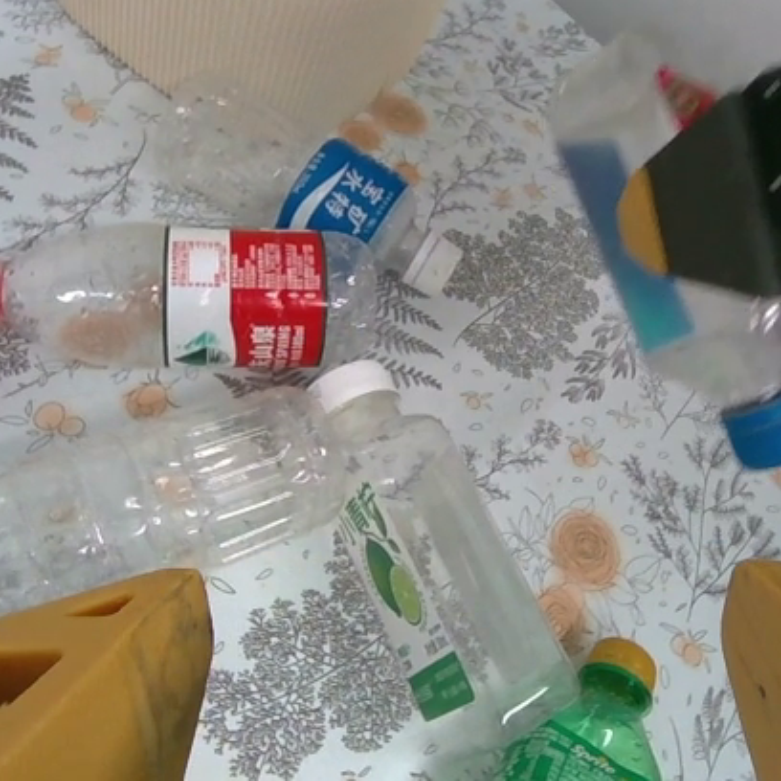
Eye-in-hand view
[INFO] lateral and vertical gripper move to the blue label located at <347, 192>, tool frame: Left: 5.6 centimetres and down: 2.8 centimetres.
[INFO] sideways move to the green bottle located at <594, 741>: Right: 5.0 centimetres.
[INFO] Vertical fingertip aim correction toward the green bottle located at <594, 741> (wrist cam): Down.
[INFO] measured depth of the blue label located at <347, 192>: 36.6 centimetres.
